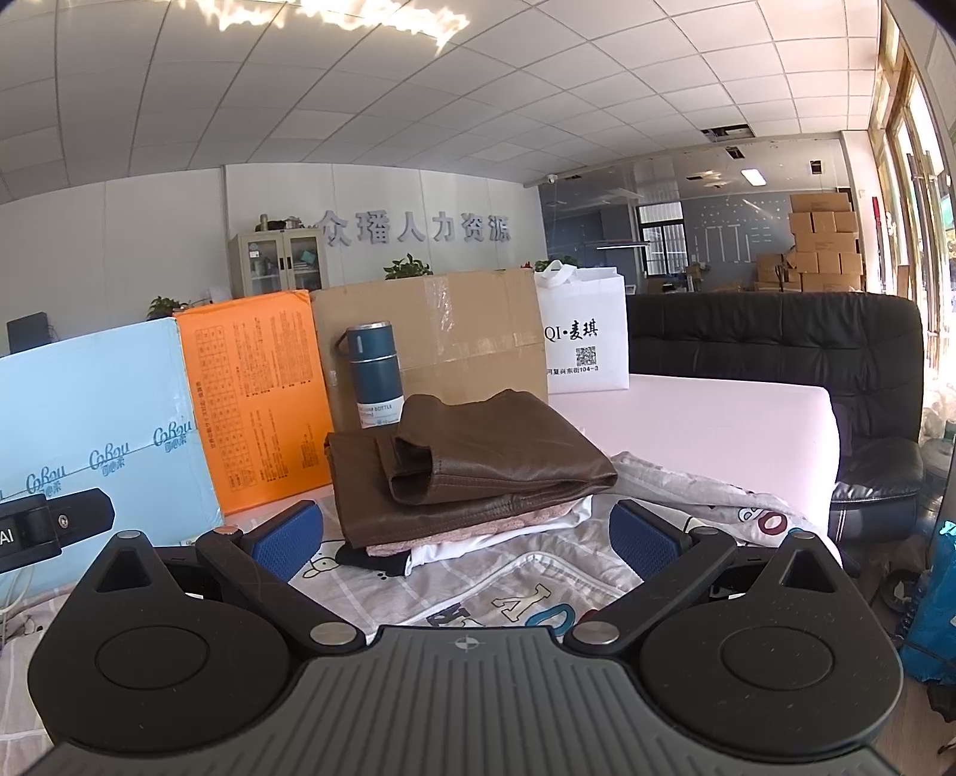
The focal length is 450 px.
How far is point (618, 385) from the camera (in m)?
0.944
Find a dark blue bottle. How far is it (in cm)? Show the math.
Position in the image: (371, 373)
Opposite edges: (351, 379), (399, 368)
Span in pixels = sqrt((399 - 351)^2 + (379 - 368)^2) = 49 px
True span ≈ 6.5 cm
Distance = focal length * true span / span in pixels = 450 * 6.5 / 49 = 59.7 cm
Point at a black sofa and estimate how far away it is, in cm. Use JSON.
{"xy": [777, 341], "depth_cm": 140.6}
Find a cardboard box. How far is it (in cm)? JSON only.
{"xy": [441, 335], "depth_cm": 71.0}
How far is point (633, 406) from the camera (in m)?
0.799
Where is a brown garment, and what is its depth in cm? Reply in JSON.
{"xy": [465, 466], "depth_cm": 34.2}
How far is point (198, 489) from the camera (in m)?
0.466
